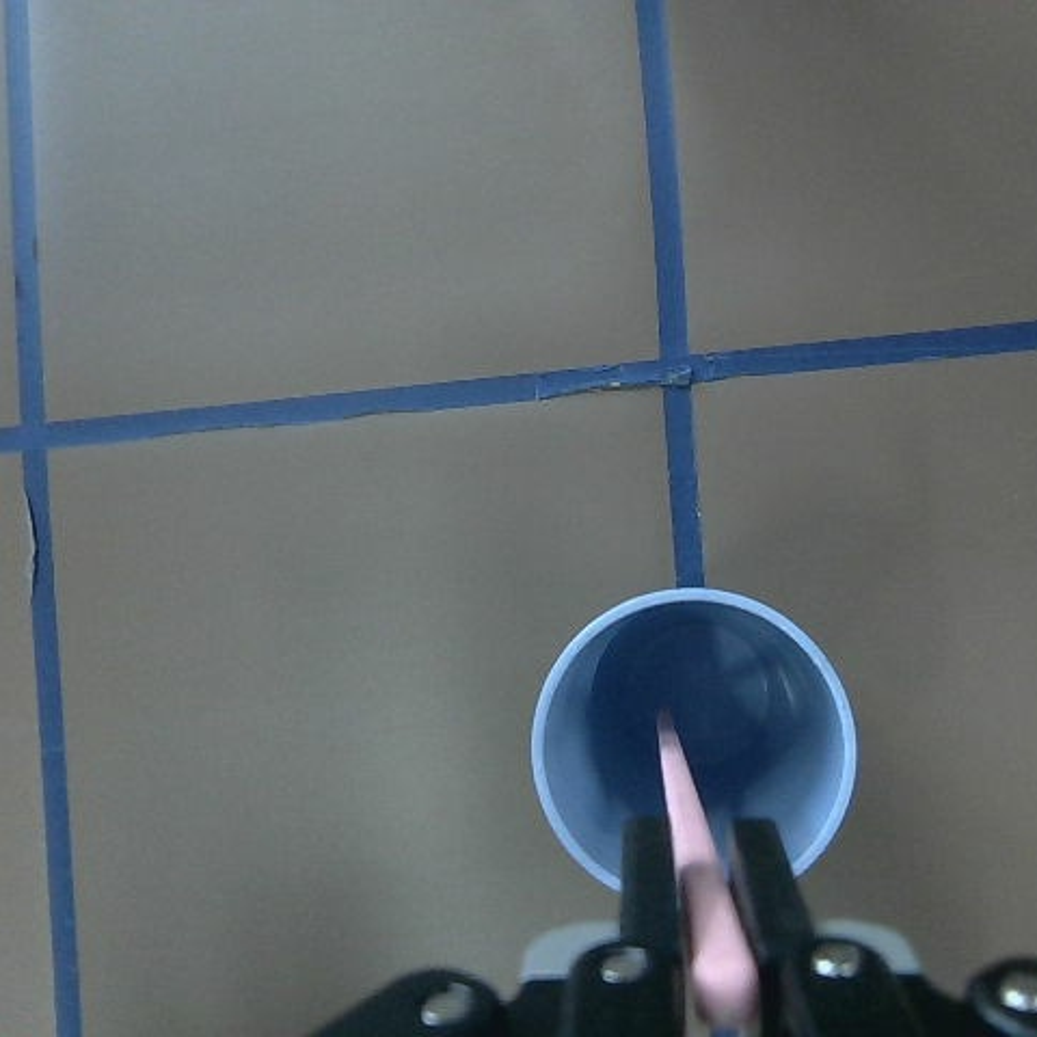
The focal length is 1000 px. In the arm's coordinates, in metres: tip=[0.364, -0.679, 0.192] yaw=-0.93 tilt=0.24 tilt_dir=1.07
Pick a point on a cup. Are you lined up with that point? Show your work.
Cup: pixel (752, 692)
Where the gripper would land: (698, 880)
Error right in the image ≈ 0.013 m
Error up in the image ≈ 0.018 m
Image right, in the arm's axes = (cos(yaw), sin(yaw)) = (cos(-0.93), sin(-0.93)) = (0.598, -0.802)
Image up, in the arm's axes = (-sin(yaw), cos(yaw)) = (0.802, 0.598)
Move = error right × image right + error up × image up = 0.013 × (0.598, -0.802) + 0.018 × (0.802, 0.598) = (0.022, 0.000) m
Goal = tip + move = (0.364, -0.679) + (0.022, 0.000) = (0.386, -0.679) m
Length of the move = √(0.022² + 0.000²) = 0.022 m
Lined up (within 0.02 m)? 0.022 ≥ 0.02, so no
